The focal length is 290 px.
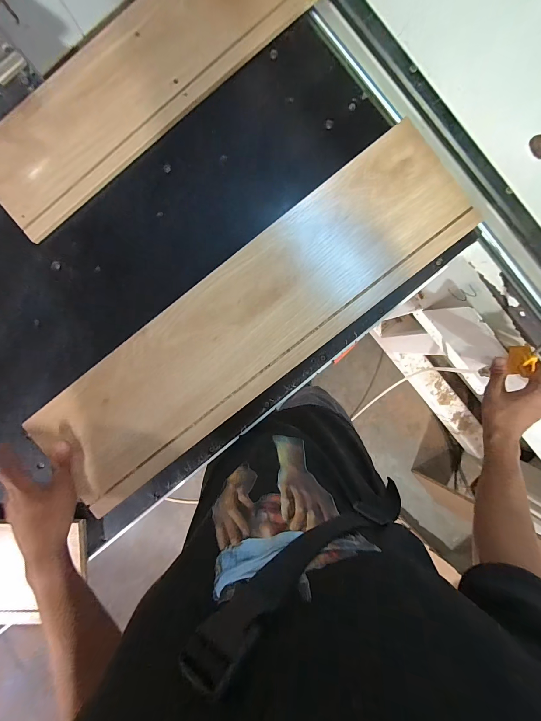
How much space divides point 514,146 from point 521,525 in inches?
18.35

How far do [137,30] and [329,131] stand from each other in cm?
33.9

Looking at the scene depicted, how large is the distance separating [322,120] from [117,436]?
585mm

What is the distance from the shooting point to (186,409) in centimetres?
42.0

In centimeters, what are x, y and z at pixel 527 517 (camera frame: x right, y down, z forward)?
(34.1, 20.8, 38.9)

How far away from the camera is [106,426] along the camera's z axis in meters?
0.418

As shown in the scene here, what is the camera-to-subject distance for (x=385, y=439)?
55.15 inches

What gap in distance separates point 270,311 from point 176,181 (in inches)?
11.59

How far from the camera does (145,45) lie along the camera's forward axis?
0.464m

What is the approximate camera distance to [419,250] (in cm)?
40.9

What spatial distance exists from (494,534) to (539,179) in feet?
1.462

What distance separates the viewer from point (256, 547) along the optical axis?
255 millimetres

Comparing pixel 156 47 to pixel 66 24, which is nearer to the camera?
pixel 156 47

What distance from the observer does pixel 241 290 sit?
0.409 metres

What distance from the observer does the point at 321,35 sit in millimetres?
475

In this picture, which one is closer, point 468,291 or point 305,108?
point 305,108

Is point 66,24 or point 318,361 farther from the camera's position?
point 66,24

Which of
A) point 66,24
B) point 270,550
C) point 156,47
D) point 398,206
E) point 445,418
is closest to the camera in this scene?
point 270,550

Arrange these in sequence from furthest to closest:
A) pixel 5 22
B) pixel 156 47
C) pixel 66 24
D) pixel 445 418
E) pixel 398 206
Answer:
pixel 445 418 → pixel 66 24 → pixel 5 22 → pixel 156 47 → pixel 398 206

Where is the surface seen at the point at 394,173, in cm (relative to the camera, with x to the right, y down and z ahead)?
(17.0, -25.6, 40.4)

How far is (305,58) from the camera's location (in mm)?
465

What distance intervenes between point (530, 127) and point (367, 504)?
1.454 ft

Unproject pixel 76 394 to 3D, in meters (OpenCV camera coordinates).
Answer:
(-0.276, 0.048, 0.419)
